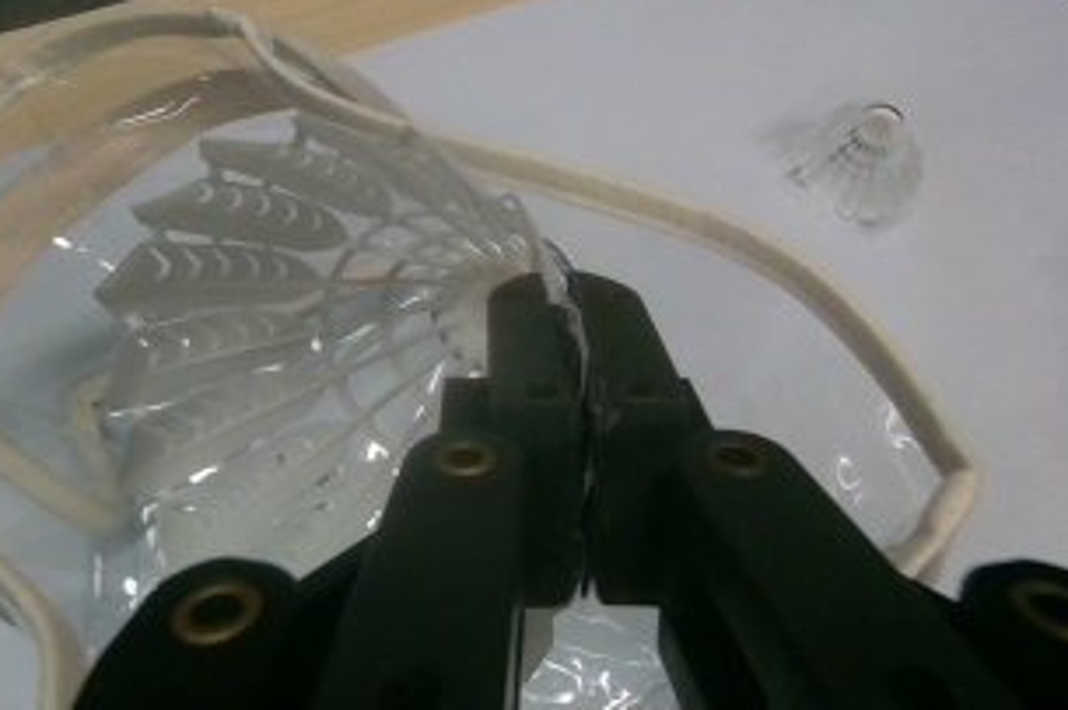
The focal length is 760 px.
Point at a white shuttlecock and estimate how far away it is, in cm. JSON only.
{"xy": [856, 173], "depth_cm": 45.6}
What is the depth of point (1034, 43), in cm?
52.9
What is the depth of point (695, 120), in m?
0.454
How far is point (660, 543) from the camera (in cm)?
7.7
